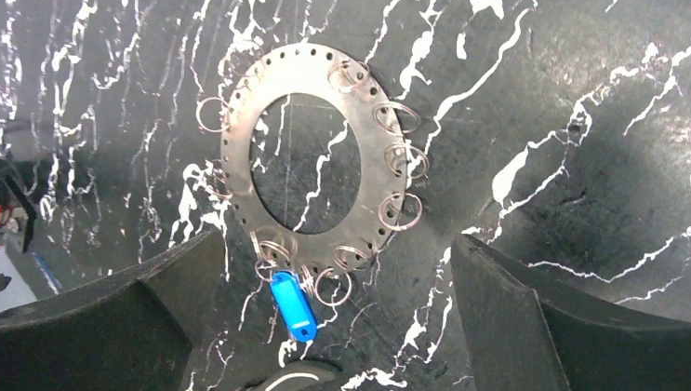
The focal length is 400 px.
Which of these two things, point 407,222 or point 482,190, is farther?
point 407,222

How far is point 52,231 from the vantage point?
0.462 meters

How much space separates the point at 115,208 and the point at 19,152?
205 millimetres

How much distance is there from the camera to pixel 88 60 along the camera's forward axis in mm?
360

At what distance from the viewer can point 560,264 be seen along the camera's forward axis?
177 millimetres

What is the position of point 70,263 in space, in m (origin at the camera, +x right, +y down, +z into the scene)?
(-0.306, 0.076, 0.452)

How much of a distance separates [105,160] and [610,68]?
39.1 cm

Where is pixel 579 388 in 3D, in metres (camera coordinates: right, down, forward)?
(0.039, 0.032, 0.065)

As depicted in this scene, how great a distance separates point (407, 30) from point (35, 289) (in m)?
0.563

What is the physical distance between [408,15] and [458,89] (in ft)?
0.149

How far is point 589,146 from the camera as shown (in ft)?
0.536

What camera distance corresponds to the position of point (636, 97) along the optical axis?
0.152 metres

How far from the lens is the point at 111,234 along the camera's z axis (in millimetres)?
389

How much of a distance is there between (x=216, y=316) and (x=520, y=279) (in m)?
0.278

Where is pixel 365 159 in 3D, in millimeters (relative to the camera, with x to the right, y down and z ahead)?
(11, -20, 223)

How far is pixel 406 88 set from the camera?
0.203 meters

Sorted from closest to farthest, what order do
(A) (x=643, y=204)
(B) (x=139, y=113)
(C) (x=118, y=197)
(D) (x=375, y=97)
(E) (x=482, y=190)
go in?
1. (A) (x=643, y=204)
2. (E) (x=482, y=190)
3. (D) (x=375, y=97)
4. (B) (x=139, y=113)
5. (C) (x=118, y=197)

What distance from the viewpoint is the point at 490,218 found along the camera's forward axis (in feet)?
0.625

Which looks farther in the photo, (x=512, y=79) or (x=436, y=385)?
(x=436, y=385)

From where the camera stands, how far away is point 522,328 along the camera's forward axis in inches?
3.39

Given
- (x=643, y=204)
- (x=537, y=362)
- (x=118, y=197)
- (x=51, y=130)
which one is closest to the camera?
(x=537, y=362)

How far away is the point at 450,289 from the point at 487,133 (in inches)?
3.19

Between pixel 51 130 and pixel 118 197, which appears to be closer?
pixel 118 197
